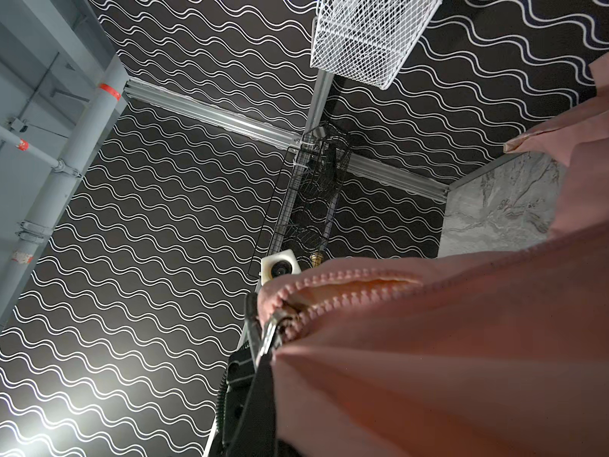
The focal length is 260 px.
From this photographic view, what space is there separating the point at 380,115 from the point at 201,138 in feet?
1.597

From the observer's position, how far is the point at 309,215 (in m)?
0.713

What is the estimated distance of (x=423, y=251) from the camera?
2.441 feet

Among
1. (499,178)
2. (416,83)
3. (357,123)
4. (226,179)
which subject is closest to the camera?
(416,83)

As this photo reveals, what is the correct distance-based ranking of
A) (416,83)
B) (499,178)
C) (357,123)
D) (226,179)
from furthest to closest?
(226,179) > (357,123) > (499,178) > (416,83)

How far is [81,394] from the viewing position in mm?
533

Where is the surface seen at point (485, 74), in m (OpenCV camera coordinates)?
(0.291, -0.235, 0.448)

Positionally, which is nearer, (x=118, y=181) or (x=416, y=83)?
(x=416, y=83)

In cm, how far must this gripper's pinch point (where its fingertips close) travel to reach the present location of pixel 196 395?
62.4

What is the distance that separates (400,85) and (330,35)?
0.276 m

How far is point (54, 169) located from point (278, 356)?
2511 mm

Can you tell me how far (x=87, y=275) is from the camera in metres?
0.581

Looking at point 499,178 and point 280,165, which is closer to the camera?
point 499,178

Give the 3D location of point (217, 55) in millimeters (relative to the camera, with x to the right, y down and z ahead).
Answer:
(-198, -367, 550)

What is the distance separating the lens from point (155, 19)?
0.507 m

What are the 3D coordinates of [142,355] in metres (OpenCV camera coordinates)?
(-0.385, 0.282, 0.570)

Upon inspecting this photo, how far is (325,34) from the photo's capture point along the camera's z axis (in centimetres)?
28.8

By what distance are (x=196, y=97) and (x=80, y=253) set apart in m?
0.496

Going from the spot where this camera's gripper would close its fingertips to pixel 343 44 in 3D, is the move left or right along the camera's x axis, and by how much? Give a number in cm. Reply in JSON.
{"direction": "right", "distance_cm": 5.5}

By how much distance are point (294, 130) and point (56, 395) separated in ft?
2.726

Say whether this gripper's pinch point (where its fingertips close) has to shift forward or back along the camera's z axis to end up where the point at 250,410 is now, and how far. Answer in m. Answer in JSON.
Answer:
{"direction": "back", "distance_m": 0.028}

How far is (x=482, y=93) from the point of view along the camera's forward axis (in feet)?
1.574

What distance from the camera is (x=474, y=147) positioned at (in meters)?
0.597

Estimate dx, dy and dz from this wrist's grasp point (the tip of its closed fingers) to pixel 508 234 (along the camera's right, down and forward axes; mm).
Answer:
(364, -40, 396)

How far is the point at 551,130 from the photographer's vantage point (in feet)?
1.232

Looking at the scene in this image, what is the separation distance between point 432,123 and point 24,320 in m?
1.022
